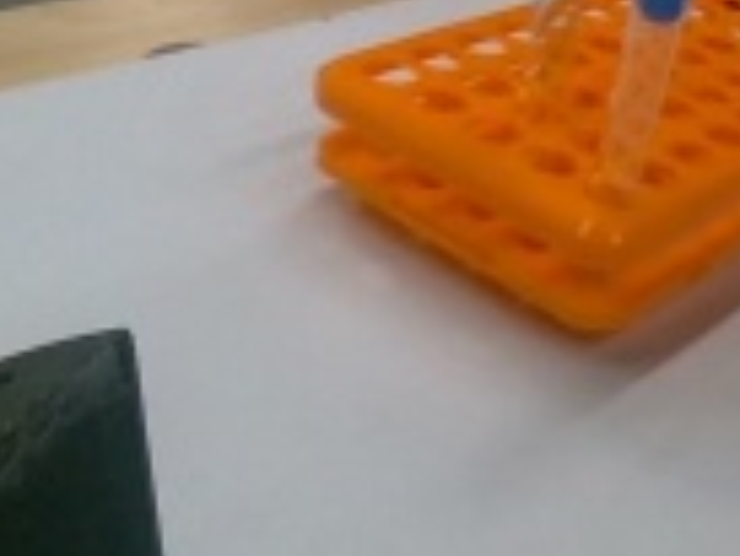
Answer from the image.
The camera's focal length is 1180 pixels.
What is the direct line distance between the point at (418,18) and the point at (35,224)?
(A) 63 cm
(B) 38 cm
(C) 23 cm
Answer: (C) 23 cm
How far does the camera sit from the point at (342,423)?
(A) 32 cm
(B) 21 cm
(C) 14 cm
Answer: (A) 32 cm
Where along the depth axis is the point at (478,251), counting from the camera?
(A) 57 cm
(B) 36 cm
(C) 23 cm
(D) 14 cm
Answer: (B) 36 cm
